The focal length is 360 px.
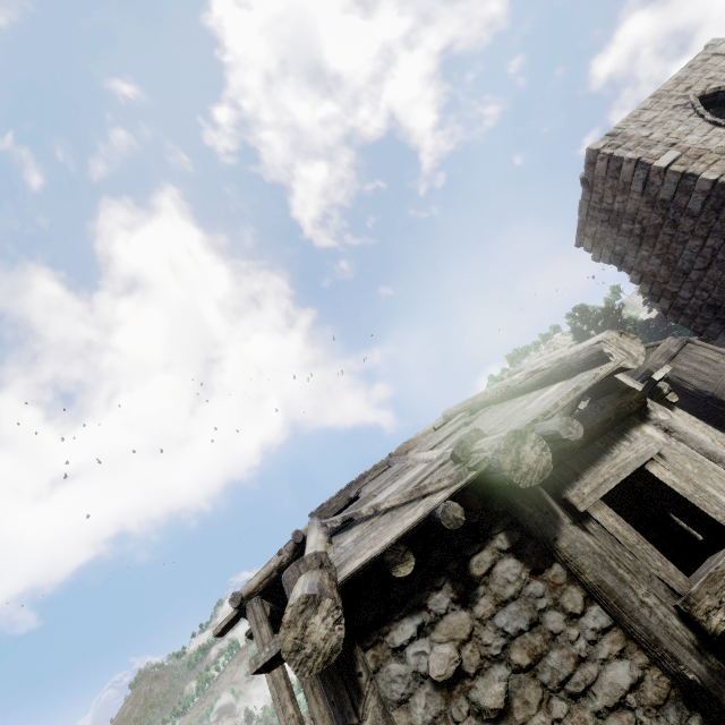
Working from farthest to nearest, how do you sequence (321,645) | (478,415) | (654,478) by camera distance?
(478,415) → (654,478) → (321,645)

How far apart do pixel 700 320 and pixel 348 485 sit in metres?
13.7

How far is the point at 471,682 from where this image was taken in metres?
3.22

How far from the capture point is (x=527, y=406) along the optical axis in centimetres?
544

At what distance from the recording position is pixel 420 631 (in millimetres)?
3523

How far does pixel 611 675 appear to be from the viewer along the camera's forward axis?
3.08m

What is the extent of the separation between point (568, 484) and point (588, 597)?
1218 millimetres

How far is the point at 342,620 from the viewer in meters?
3.05

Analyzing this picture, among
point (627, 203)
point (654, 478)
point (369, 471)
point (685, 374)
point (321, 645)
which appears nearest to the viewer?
point (321, 645)

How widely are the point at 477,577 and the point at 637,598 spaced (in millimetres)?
1379

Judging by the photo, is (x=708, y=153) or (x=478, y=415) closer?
(x=478, y=415)

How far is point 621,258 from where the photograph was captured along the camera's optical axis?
13.7m

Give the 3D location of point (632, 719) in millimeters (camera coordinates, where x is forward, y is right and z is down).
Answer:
(2891, 2154, 2850)

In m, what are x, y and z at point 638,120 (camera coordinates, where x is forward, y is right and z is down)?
(11.66, 8.88, -7.78)

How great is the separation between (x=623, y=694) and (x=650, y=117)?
15.3 metres

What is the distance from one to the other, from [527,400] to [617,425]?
1326mm

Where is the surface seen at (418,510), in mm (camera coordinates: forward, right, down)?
(3939, 609, 1607)

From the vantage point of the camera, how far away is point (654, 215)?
1163cm

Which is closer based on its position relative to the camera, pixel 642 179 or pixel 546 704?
pixel 546 704

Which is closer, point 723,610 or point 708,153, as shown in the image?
point 723,610

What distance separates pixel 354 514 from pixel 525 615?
2490 mm

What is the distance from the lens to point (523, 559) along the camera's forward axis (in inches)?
149

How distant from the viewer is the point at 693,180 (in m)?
10.0
